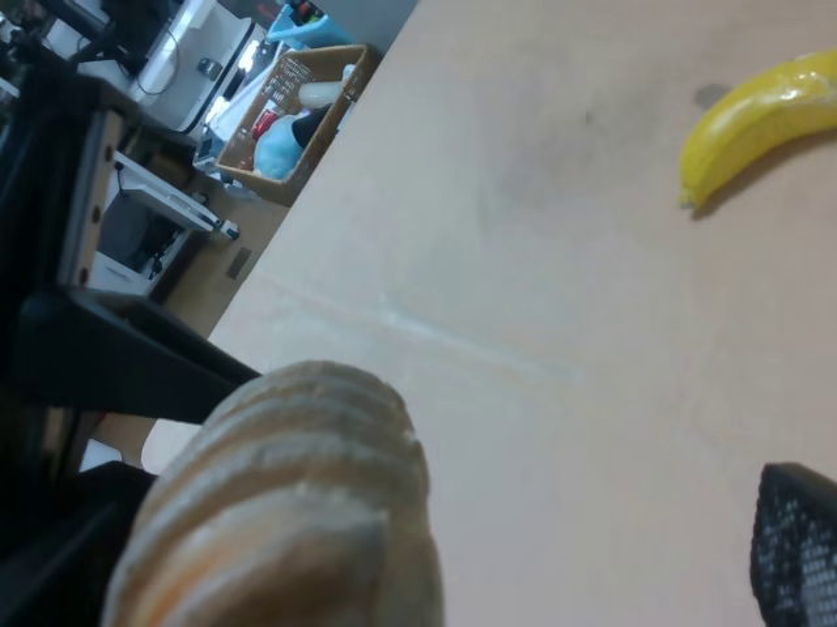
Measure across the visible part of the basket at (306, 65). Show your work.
Physical size: about 25.4 cm
Opposite edges: (250, 189), (337, 47)
Apparent size = sqrt((337 - 250)^2 + (189 - 47)^2) = 167 px
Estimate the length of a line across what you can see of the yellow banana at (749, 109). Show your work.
Physical size: about 3.4 cm
Opposite edges: (736, 87), (771, 147)
Apparent size = sqrt((771 - 736)^2 + (147 - 87)^2) = 69 px
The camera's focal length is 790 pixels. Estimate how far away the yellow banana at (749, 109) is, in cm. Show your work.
Depth = focal length * physical size / apparent size = 790 * 3.4 / 69 = 38.9 cm
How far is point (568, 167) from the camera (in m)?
0.51
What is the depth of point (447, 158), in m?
0.61
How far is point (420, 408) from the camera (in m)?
0.50
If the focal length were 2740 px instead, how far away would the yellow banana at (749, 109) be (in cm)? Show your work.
Depth = focal length * physical size / apparent size = 2740 * 3.4 / 69 = 135.0 cm
